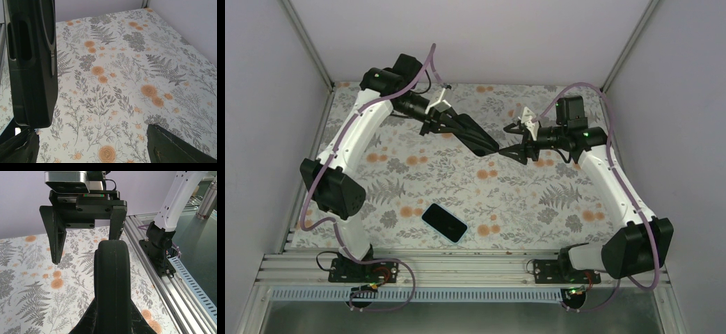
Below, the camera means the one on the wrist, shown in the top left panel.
Input: Describe the move, relative to the hand, that would put the fingertips at the case seen at (32, 60).
Output: 34 mm left, 48 mm up, 5 mm forward
